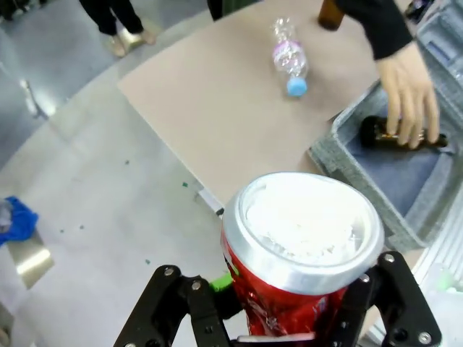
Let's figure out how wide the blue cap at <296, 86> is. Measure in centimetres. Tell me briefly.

In reality, the blue cap at <296, 86> is 3.3 centimetres wide.

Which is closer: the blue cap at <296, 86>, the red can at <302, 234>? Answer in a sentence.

Of the two, the blue cap at <296, 86> and the red can at <302, 234>, the one nearest the camera is the red can.

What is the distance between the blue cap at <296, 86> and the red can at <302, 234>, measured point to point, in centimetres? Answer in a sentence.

The distance of the blue cap at <296, 86> from the red can at <302, 234> is about 35.8 centimetres.

